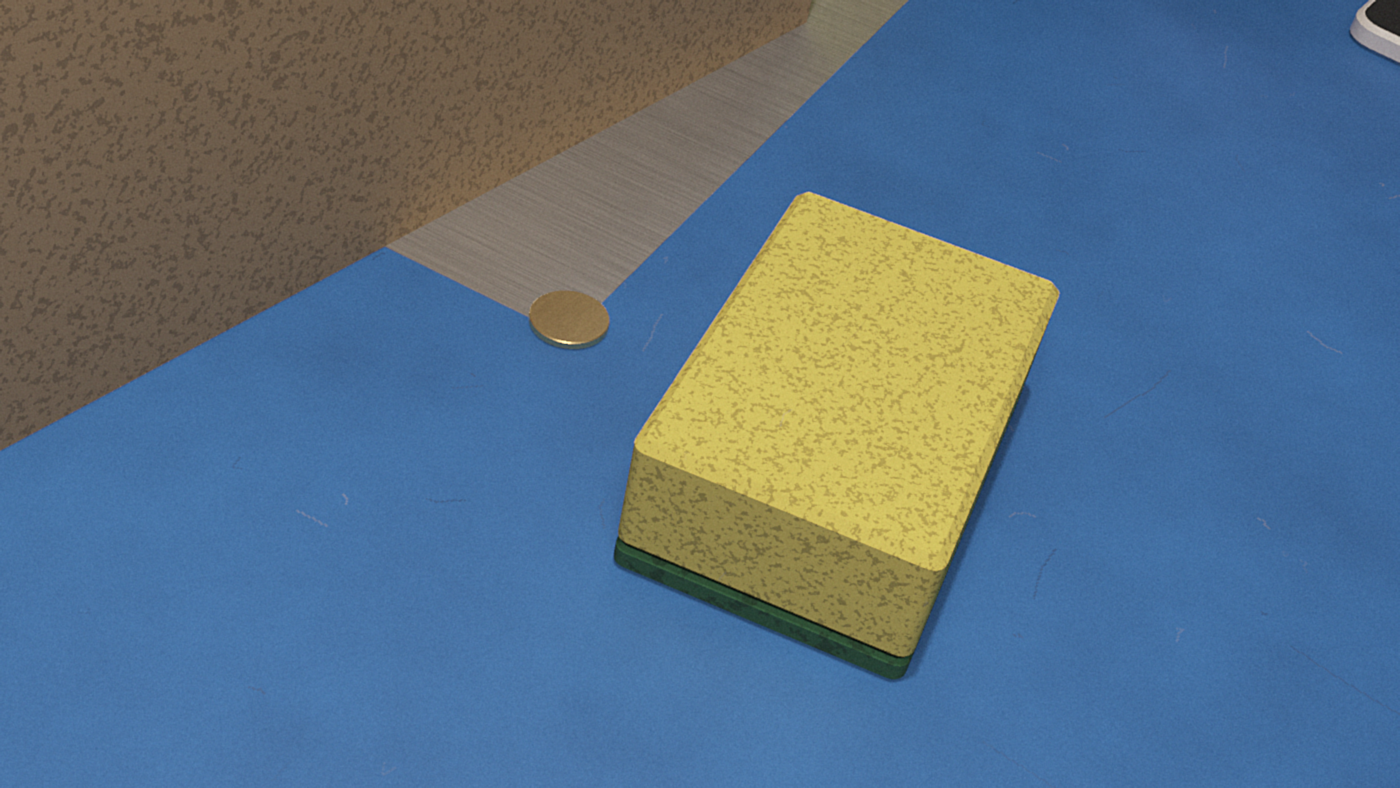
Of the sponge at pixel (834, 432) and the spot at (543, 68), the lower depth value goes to the sponge at pixel (834, 432).
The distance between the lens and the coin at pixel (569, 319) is 39.4 centimetres.
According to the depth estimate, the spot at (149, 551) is 33.0 centimetres from the camera.
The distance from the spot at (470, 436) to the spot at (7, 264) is 9.6 centimetres.
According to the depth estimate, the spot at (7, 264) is 31.8 centimetres from the camera.
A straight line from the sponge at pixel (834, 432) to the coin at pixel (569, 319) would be 8.5 centimetres long.
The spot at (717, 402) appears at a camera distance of 33.4 centimetres.
